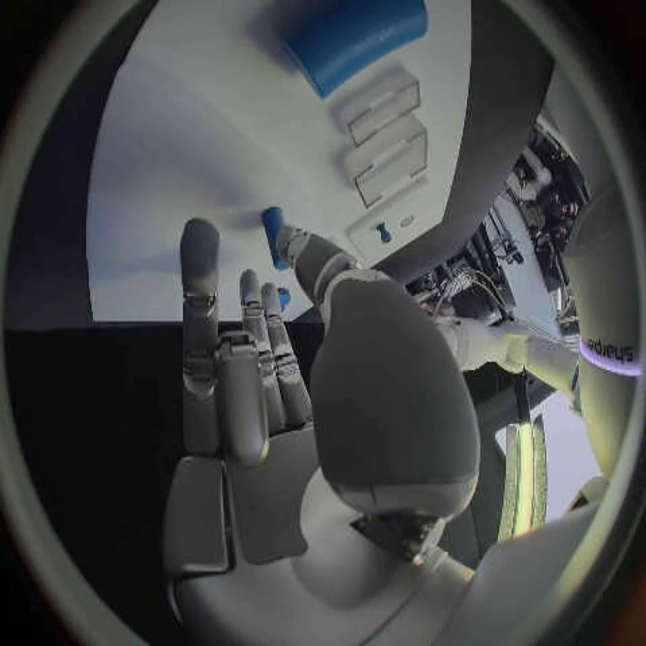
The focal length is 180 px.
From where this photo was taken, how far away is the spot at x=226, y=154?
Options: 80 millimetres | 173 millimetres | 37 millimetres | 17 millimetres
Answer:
80 millimetres
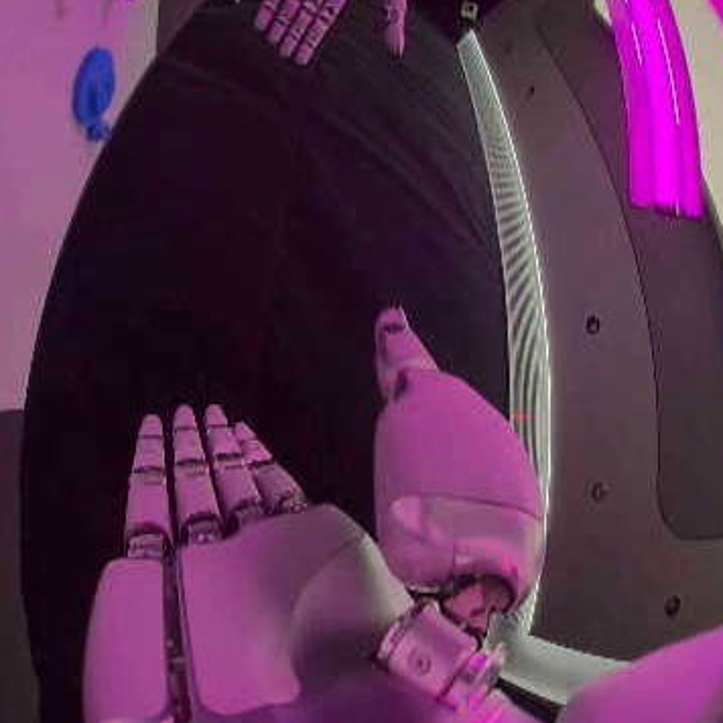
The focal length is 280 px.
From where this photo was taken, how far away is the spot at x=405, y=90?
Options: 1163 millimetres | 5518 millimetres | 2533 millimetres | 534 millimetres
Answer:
1163 millimetres
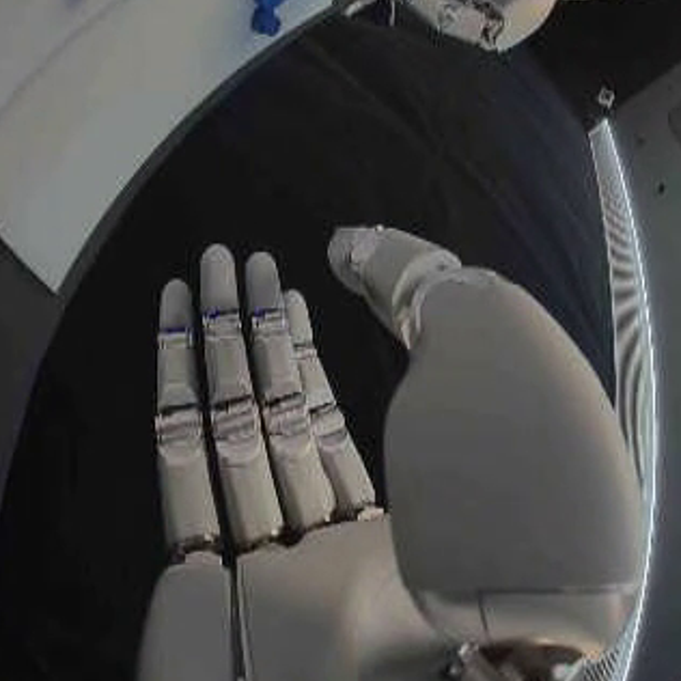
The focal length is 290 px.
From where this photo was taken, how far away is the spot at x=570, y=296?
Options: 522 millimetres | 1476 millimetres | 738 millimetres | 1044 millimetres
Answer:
1044 millimetres
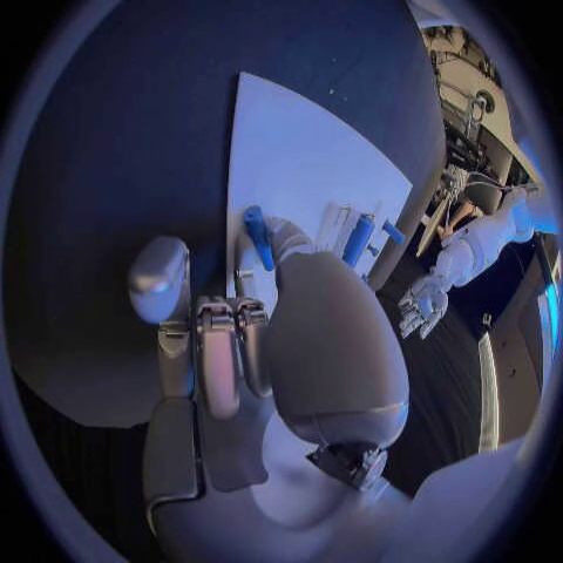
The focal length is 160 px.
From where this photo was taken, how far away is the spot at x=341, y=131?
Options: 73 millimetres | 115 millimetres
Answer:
115 millimetres
